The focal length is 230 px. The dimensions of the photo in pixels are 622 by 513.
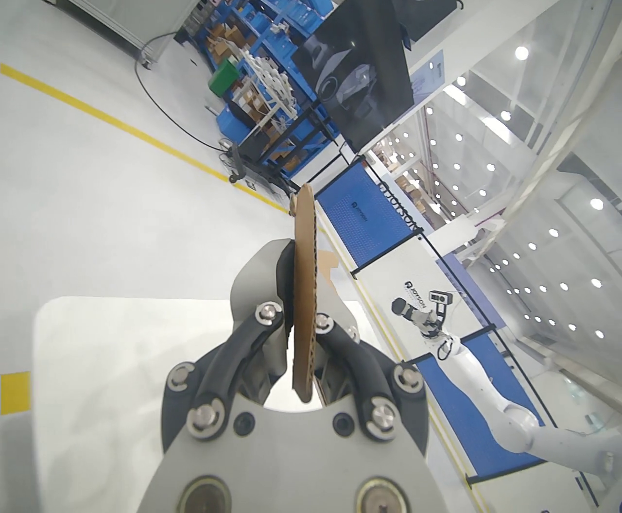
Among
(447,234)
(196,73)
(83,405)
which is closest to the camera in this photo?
(83,405)

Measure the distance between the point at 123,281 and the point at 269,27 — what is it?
395.3 centimetres

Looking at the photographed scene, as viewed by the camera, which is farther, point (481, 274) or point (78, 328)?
point (481, 274)

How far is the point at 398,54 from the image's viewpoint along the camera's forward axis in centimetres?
178.0

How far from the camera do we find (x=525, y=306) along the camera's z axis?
17.762ft

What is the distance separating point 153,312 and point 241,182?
2.219m

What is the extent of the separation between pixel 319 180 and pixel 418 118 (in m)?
3.438

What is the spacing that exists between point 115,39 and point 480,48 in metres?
3.901

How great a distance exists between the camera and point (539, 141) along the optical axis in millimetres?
3416

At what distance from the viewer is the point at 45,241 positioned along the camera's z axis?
2.451ft

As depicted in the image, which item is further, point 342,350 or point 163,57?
point 163,57

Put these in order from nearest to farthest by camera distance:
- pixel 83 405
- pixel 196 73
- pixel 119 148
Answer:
pixel 83 405 → pixel 119 148 → pixel 196 73

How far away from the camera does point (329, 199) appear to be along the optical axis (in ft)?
13.167

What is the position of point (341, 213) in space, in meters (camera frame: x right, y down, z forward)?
(0.732, -0.771, 3.851)

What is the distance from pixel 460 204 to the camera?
5968 millimetres

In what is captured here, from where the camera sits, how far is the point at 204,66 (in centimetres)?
378.6

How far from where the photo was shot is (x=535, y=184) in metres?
3.750

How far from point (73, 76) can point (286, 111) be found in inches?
66.97

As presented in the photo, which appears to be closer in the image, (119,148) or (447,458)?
(119,148)

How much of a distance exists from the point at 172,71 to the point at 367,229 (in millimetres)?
3242

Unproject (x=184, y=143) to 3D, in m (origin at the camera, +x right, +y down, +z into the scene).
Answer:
(-0.931, -0.967, 1.880)

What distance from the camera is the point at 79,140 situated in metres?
1.083

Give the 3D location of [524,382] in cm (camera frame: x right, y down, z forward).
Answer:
(249.2, 133.5, 234.5)
